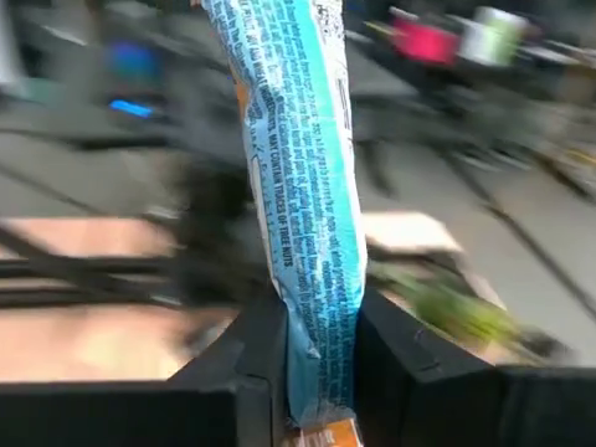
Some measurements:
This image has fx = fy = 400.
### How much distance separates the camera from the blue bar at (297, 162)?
Approx. 87 millimetres

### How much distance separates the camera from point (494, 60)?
Approx. 2089 millimetres

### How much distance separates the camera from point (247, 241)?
Approx. 341 millimetres

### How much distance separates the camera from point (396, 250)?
Approx. 631 millimetres

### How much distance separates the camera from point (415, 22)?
Approx. 1961 millimetres

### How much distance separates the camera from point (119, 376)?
Approx. 421 millimetres

